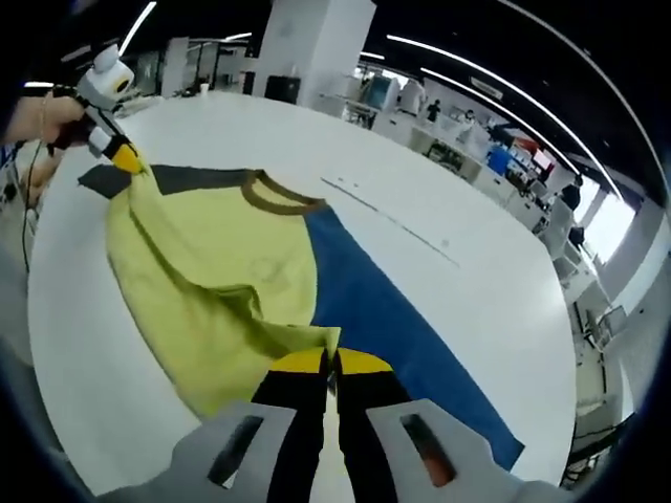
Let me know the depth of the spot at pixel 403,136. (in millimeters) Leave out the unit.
1917
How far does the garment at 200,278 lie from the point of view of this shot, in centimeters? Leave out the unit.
19.0
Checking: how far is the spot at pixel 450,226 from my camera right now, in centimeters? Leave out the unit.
40.7
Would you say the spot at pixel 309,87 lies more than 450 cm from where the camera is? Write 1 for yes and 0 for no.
0
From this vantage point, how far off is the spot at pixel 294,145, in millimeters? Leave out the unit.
507
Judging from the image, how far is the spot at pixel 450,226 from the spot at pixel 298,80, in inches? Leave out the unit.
104.4
